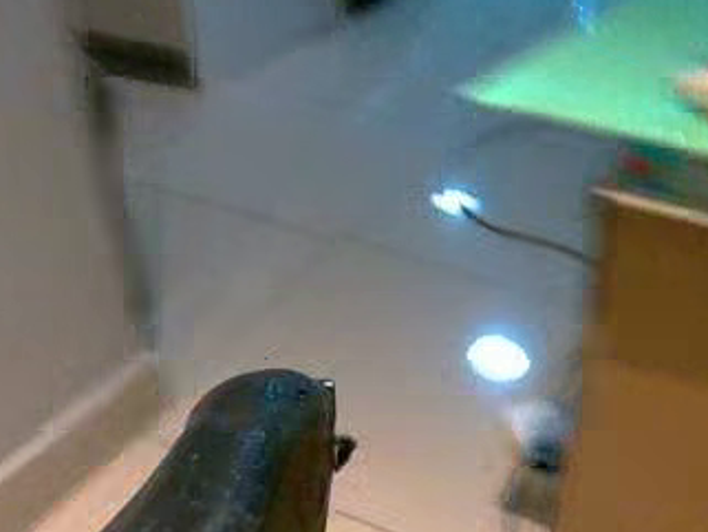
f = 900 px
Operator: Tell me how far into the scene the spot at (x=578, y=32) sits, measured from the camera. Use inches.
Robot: 30.8 in
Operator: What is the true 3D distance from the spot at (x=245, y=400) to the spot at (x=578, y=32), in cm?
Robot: 75.7 cm
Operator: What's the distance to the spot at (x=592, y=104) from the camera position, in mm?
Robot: 610 mm
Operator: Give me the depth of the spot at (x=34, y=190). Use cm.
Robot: 96.5 cm
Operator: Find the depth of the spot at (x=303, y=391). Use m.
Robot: 0.093 m
